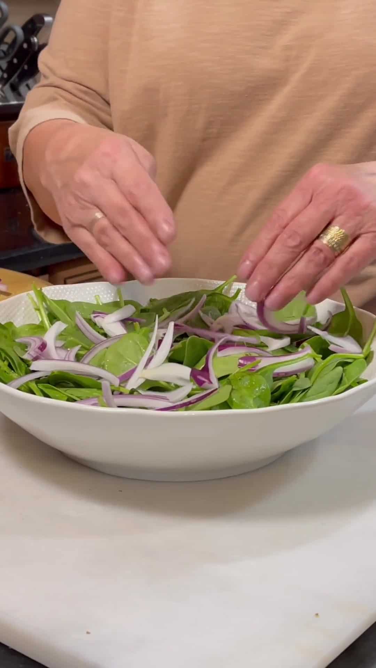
the spinach leaf at pixel [346, 321]/pixel [282, 515] farther from lens - the spinach leaf at pixel [346, 321]
depth of the red onion slice at pixel [73, 368] - 69.0 centimeters
nearest to cam (pixel [374, 176]|pixel [101, 522]) - pixel [101, 522]
pixel [99, 185] camera distance - 75.9 centimeters
measured distance the spinach leaf at pixel [346, 321] to the red onion slice at pixel [73, 368] - 21.6 centimeters
true distance pixel [282, 515] to pixel [101, 522] - 11.2 centimeters
